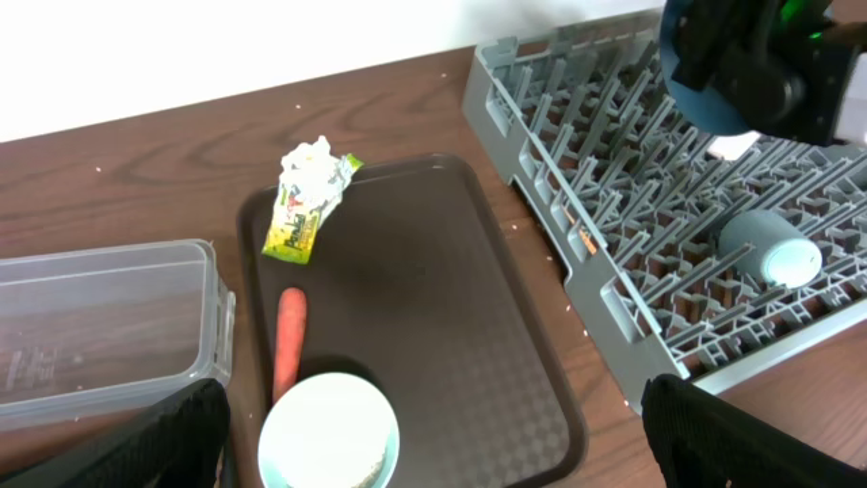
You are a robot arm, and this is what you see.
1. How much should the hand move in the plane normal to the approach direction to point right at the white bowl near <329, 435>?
Go 10.0 cm left and 27.0 cm down.
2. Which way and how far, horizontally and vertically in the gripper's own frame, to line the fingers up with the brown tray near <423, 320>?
Go 1.5 cm left and 21.9 cm down.
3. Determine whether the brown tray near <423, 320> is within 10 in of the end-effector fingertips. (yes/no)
No
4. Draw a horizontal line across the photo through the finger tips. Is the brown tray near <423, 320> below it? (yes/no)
No.
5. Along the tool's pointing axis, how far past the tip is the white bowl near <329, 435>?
About 21.9 cm, forward only.
